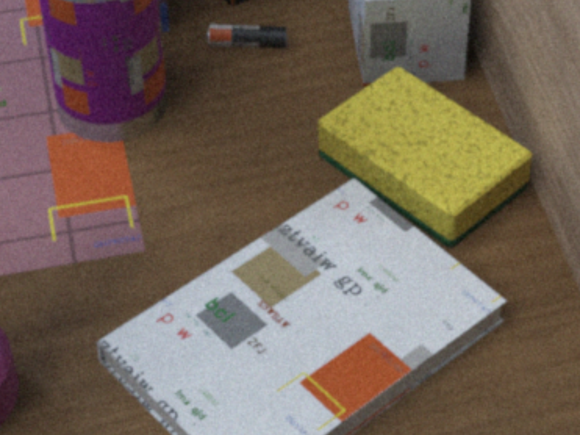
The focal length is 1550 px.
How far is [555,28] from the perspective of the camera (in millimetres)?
837

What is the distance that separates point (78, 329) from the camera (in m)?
0.860

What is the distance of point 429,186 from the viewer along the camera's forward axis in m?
0.887

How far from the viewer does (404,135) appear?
91.6 centimetres

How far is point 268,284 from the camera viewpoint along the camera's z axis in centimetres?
85.6

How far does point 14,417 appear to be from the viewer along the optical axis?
0.822 m

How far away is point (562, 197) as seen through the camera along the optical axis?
877mm

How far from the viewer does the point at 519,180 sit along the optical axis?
2.989 feet

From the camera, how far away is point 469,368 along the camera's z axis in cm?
83.6
